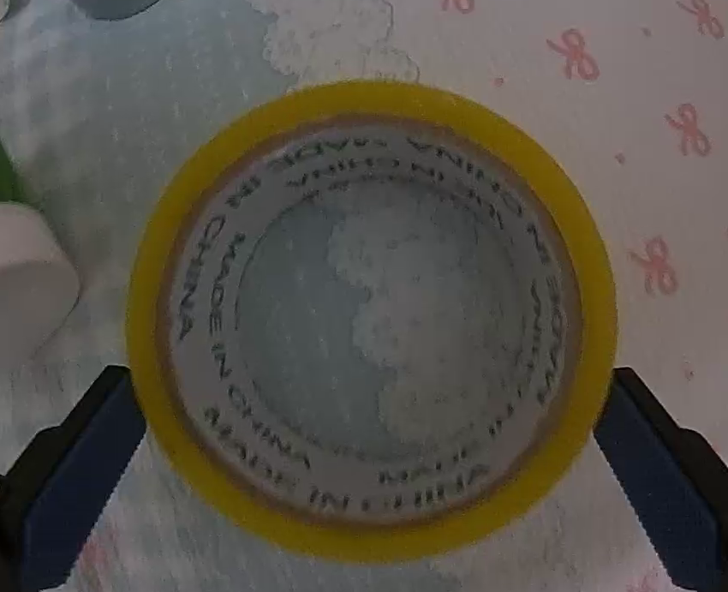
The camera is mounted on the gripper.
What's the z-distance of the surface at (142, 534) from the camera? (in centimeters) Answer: 13.5
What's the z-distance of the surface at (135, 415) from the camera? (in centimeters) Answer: 10.2
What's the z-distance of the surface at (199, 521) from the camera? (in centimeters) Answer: 13.3
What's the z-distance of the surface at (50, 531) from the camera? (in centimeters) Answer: 6.8
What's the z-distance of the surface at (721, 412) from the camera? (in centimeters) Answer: 11.6
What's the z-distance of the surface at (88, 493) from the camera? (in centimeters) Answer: 8.2
